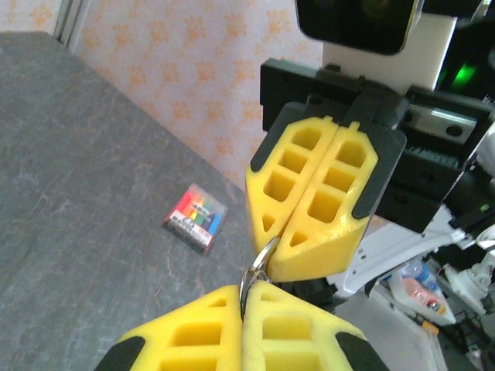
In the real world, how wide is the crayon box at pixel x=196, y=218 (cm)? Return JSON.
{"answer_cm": 9.3}
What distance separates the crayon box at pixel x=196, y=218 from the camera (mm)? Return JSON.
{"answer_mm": 583}
